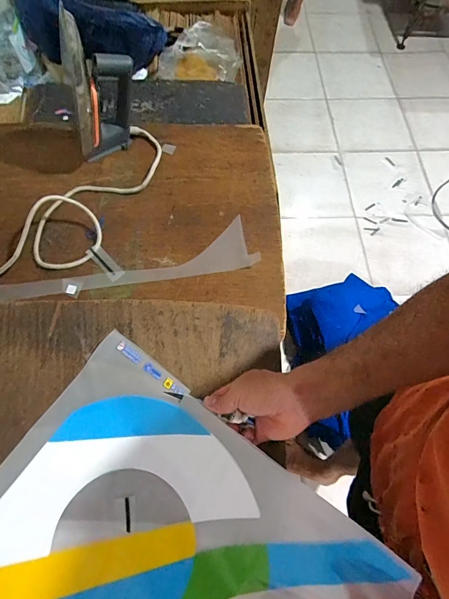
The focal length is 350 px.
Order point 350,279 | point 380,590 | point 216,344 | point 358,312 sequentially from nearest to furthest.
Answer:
point 380,590 < point 216,344 < point 358,312 < point 350,279

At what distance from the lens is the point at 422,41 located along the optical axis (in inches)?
84.09

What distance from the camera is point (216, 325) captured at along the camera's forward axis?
0.537m

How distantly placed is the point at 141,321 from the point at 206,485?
0.802ft

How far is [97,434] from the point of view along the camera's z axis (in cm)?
47.1

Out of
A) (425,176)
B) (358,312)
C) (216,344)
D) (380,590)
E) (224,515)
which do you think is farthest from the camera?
(425,176)

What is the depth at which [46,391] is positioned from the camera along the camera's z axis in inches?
19.49

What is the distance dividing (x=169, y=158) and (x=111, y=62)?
16.9 centimetres

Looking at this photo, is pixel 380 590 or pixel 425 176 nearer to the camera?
pixel 380 590

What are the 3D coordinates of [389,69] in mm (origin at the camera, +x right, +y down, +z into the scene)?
(973, -1357, 2069)

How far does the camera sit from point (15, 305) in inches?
21.40

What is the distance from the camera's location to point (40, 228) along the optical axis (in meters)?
0.593

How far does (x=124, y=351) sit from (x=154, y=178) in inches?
12.75

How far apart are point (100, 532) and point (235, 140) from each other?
669 mm

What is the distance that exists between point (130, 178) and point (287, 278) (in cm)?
96.7

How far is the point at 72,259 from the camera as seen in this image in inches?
22.70

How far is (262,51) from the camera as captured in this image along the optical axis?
1340 millimetres

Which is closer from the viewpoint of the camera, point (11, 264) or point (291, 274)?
point (11, 264)

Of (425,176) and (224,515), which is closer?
(224,515)

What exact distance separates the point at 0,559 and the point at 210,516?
0.253 metres

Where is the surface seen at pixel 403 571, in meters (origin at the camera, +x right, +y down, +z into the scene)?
(0.169, 0.256, 0.330)

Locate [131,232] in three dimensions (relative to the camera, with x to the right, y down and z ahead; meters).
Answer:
(-0.159, -0.114, 0.598)

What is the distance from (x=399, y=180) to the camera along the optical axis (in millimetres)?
1711
